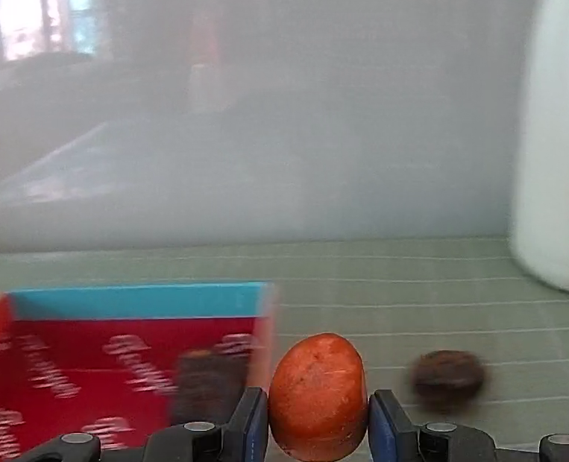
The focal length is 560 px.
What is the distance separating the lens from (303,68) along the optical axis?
448 millimetres

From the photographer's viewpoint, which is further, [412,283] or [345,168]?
[345,168]

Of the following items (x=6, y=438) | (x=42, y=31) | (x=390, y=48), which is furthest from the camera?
(x=42, y=31)

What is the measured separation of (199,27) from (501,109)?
10.30 inches

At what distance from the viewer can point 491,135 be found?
0.443m

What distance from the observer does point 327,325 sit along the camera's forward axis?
35.2cm

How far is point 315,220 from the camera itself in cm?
49.8

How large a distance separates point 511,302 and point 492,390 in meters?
0.096

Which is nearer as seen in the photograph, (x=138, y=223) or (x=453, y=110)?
(x=453, y=110)

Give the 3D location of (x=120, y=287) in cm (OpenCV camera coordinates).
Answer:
(-9.2, 3.0, 30.1)

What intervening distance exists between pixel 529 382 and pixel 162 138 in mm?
364

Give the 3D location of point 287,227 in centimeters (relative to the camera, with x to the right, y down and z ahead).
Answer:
(0.3, -0.3, 50.4)

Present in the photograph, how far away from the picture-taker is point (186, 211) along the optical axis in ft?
1.686

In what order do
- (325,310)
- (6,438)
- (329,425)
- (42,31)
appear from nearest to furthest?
(329,425) < (6,438) < (325,310) < (42,31)

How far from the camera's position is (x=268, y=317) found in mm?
264

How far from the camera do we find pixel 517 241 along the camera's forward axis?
1.280 ft

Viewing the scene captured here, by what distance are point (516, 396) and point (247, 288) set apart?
0.155 m

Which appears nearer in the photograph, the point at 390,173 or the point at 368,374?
the point at 368,374

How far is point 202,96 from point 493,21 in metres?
0.252

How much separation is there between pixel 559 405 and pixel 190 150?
14.36 inches

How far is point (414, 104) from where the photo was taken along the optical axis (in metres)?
0.445

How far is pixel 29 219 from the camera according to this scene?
54.4 centimetres

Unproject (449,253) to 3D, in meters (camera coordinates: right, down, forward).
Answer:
(0.129, 0.017, 0.426)
